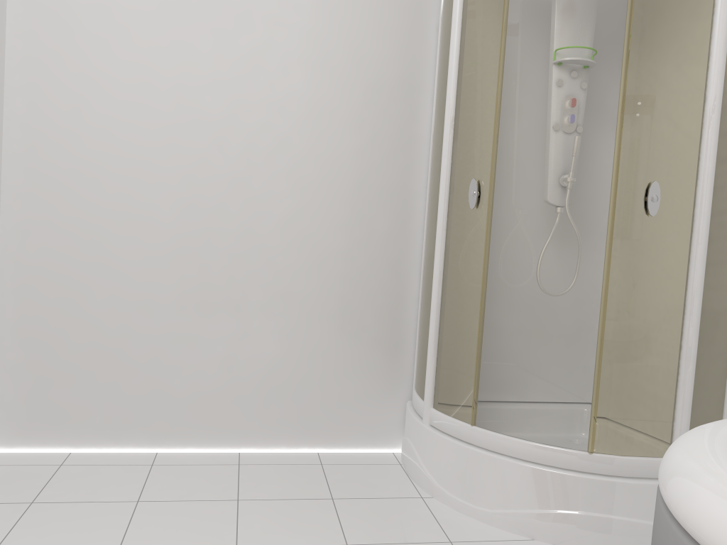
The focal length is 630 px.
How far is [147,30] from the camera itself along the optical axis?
2.48 m

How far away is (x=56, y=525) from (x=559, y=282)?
7.14 ft

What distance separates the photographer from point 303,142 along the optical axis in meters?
2.62

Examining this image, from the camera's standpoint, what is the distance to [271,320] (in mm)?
2652

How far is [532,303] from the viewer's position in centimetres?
284

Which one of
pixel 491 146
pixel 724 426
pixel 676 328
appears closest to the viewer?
pixel 724 426

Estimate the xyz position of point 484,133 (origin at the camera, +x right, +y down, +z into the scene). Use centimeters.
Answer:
(42, -49, 220)

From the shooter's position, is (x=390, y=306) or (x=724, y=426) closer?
(x=724, y=426)

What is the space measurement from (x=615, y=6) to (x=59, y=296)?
2675mm

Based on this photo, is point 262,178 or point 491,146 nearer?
point 491,146

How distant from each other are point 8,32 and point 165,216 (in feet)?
2.91

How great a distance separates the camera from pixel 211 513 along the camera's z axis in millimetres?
2082

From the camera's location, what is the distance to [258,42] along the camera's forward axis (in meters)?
2.56

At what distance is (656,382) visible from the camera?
6.52ft

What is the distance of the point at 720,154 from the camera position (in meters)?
1.97

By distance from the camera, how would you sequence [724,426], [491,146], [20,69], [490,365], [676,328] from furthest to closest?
[490,365] → [20,69] → [491,146] → [676,328] → [724,426]

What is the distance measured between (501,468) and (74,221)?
185 cm

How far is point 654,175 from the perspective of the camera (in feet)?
6.37

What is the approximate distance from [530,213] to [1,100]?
2.19m

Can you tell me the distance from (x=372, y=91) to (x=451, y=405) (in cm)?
133

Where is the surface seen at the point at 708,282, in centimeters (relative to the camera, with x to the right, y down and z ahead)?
(109, 3, 200)

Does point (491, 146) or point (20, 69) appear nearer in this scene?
point (491, 146)

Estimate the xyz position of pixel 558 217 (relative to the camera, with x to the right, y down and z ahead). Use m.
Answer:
(0.82, -0.23, 2.63)
